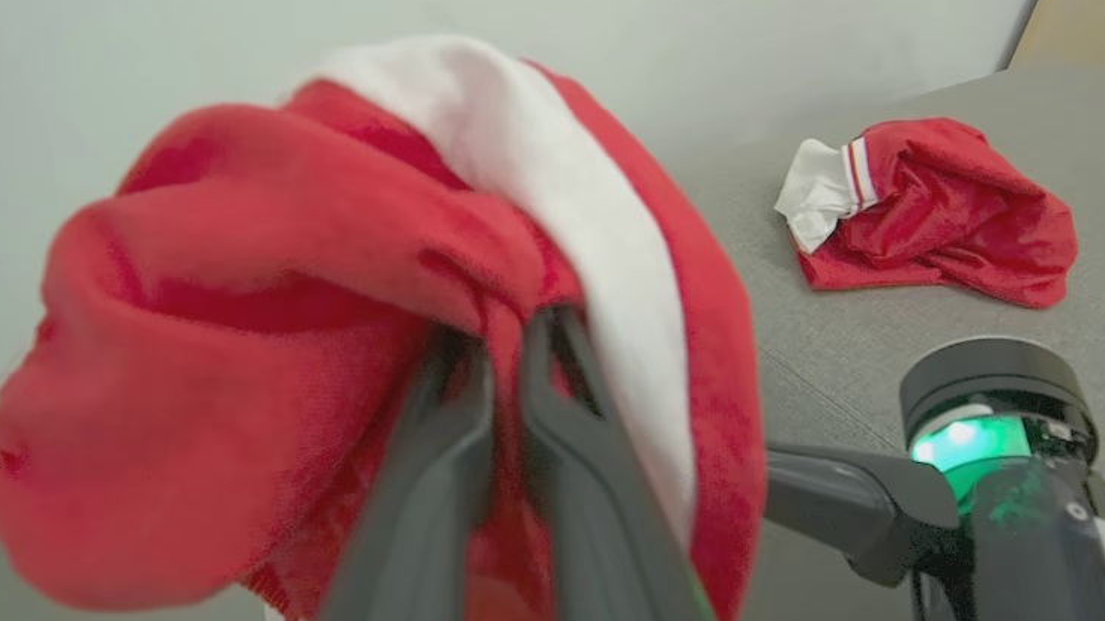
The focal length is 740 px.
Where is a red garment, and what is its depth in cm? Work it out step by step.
Location: (951, 222)
Opposite edges: (852, 201), (1073, 220)
Apparent size = sqrt((1073 - 852)**2 + (220 - 201)**2) = 222 px
Actual size ~ 15.0 cm
Depth = focal length * actual size / apparent size = 740 * 15.0 / 222 = 50.0 cm
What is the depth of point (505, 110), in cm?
10.4
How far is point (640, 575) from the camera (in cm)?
6.5
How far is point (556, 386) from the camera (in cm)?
9.1
